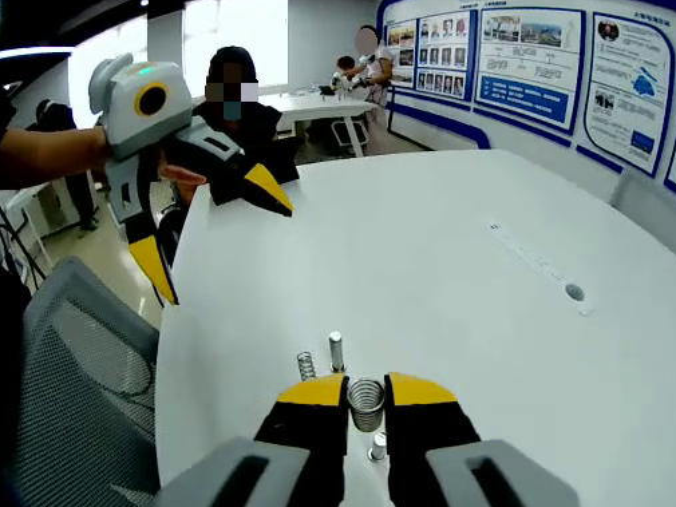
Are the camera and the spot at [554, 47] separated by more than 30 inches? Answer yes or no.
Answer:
Yes
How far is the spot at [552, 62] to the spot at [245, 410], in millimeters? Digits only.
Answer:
2625
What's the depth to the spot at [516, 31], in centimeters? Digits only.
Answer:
149.6
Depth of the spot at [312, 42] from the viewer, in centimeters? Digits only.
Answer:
362.5
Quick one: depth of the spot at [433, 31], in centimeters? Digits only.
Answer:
249.6
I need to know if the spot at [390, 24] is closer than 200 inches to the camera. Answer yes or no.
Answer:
Yes
